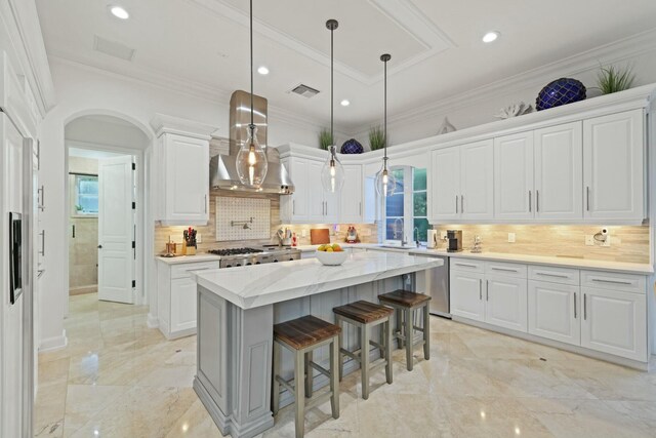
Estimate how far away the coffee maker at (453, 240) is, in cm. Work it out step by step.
Edge pixels: (454, 229), (454, 251)
Real span: about 30.8 cm
Apparent span = 251 - 229 = 22 px
Focal length: about 310 px
Depth = focal length * real span / apparent span = 310 * 30.8 / 22 = 434.0 cm
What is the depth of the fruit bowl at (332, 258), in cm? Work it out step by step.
Edge pixels: (316, 256), (347, 256)
Real span: about 28.3 cm
Apparent span = 347 - 316 = 31 px
Depth = focal length * real span / apparent span = 310 * 28.3 / 31 = 283.0 cm
